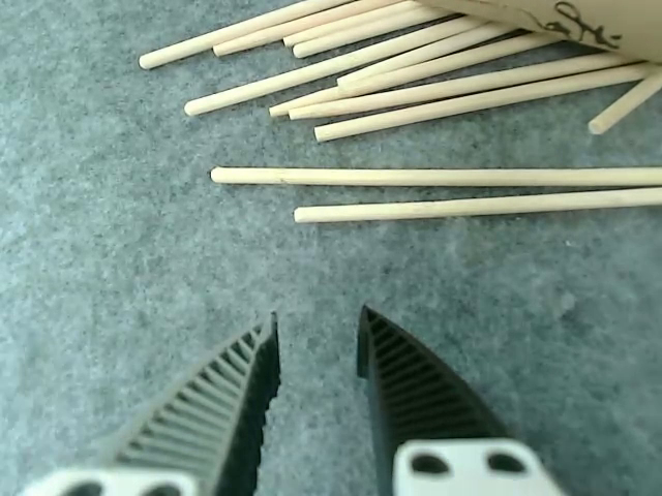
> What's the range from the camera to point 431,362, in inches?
Looks like 4.1 in.
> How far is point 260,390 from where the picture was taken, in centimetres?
Maybe 10.4 cm.
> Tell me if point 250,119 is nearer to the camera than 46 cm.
Yes.
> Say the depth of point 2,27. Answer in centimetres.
Close to 21.7 cm.
